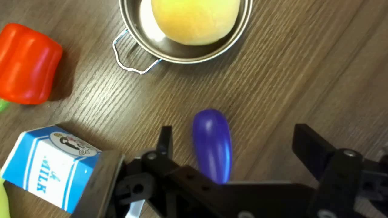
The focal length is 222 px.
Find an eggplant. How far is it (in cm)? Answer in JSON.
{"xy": [212, 145], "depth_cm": 19.0}
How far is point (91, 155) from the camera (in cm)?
18.1
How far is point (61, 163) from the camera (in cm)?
16.6
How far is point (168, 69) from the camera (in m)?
0.204
